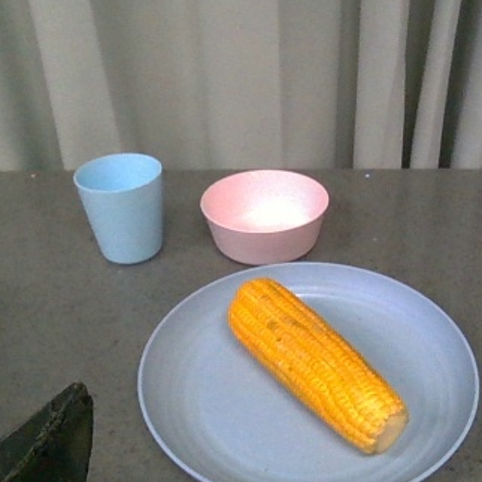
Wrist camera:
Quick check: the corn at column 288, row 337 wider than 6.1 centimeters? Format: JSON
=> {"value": false}
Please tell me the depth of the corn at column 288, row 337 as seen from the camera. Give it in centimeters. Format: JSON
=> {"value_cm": 38.6}
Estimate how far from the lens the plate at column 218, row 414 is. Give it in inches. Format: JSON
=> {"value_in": 15.3}
